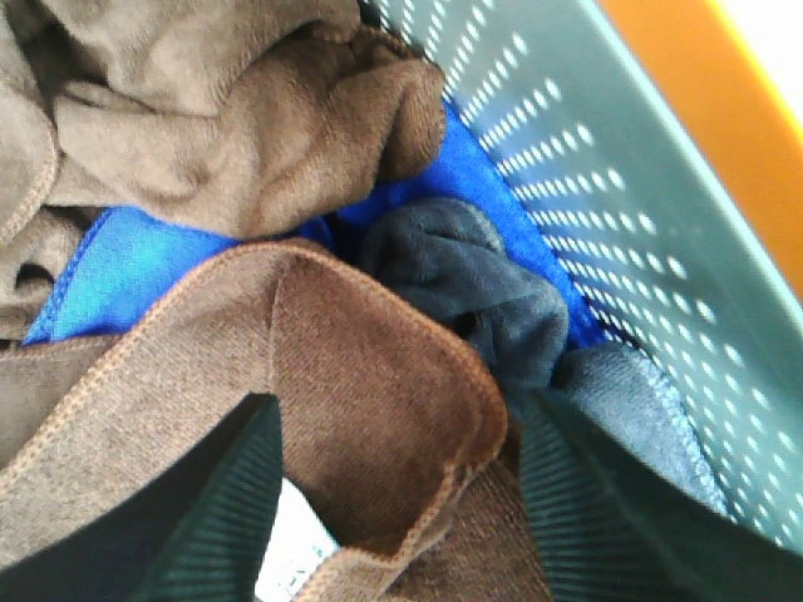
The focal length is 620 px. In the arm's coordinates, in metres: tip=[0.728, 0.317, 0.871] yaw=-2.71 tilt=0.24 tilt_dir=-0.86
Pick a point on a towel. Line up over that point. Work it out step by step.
Towel: pixel (351, 358)
Spot straight below the gripper: (406, 375)
Gap right in the picture ≈ -0.015 m
Gap up in the picture ≈ 0.003 m
Picture right, in the arm's axes = (cos(yaw), sin(yaw)) = (cos(-2.71), sin(-2.71)) = (-0.908, -0.418)
Picture up, in the arm's axes = (-sin(yaw), cos(yaw)) = (0.418, -0.908)
Move = gap right * picture right + gap up * picture up = -0.015 * (-0.908, -0.418) + 0.003 * (0.418, -0.908) = (0.015, 0.004) m
New position = tip + move = (0.728, 0.317) + (0.015, 0.004) = (0.743, 0.321) m
Length of the move = sqrt(0.015^2 + 0.004^2) = 0.016 m
Lined up before moving (within 0.02 m)? 0.016 < 0.02, so yes
